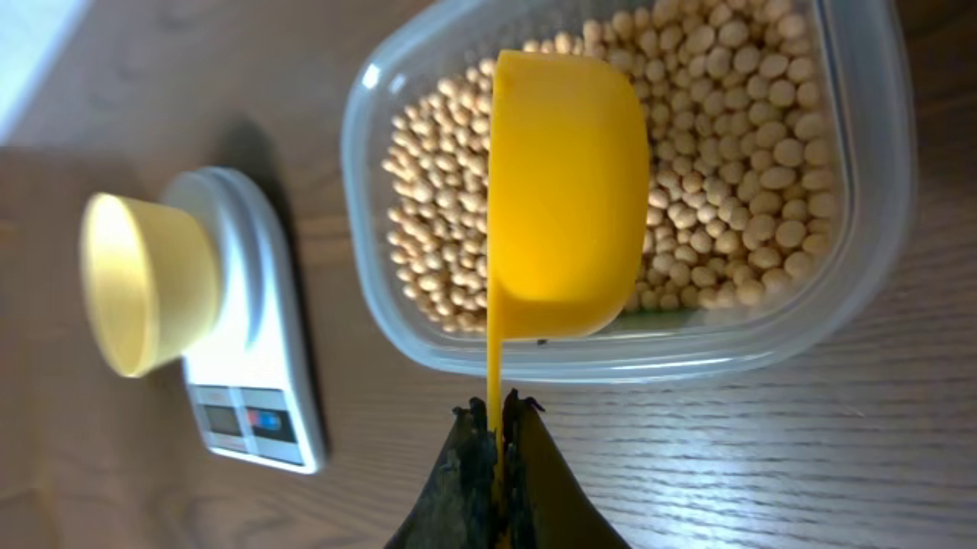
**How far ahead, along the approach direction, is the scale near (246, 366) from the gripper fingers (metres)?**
0.217

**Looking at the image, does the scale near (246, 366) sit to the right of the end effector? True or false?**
False

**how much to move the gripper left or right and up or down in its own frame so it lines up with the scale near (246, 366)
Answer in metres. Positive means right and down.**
[-0.169, 0.135]

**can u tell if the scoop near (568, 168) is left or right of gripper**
right

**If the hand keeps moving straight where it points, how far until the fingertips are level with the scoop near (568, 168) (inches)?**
0.8

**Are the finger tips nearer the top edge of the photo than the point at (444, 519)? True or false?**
True

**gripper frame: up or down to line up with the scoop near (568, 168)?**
up

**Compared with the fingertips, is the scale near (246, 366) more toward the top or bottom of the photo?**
Top

